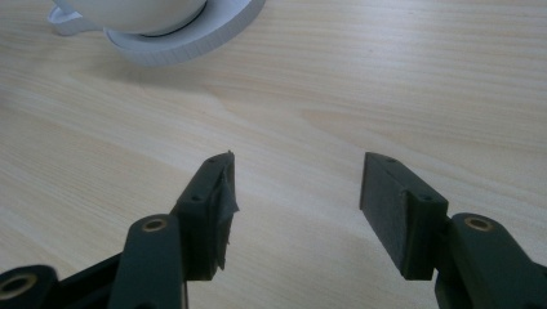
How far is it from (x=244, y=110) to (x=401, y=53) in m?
0.117

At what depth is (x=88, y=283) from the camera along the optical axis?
0.060 m

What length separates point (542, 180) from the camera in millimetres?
136

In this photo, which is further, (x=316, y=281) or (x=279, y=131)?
(x=279, y=131)

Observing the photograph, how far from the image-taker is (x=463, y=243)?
0.201ft

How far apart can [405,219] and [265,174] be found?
10.5 centimetres

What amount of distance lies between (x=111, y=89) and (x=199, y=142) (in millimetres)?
116

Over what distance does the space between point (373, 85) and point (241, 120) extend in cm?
9.2

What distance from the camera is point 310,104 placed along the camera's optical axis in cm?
19.1

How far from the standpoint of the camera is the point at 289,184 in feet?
0.543

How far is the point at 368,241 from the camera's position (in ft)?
0.462

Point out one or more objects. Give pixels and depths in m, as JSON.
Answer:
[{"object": "bench", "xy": [388, 77], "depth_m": 0.187}]

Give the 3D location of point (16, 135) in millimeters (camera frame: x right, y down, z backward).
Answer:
(-226, -16, -245)

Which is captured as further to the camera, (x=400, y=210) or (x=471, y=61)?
(x=471, y=61)

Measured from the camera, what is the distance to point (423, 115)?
0.168 m

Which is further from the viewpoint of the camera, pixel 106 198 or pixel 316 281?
pixel 106 198

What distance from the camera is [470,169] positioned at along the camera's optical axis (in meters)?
0.147

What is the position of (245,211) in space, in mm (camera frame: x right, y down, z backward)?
(-16, 34, -164)
